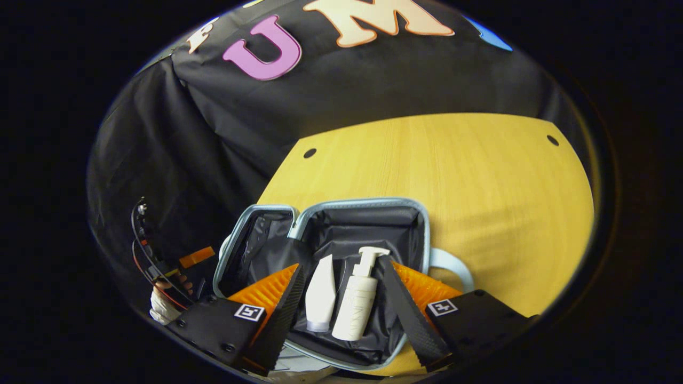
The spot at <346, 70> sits 15.7 inches from the camera.
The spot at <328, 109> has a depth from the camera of 21.7 inches.
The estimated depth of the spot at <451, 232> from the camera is 9.4 inches.
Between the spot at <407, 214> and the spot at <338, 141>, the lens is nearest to the spot at <407, 214>.
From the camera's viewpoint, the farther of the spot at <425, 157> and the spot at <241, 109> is the spot at <241, 109>.
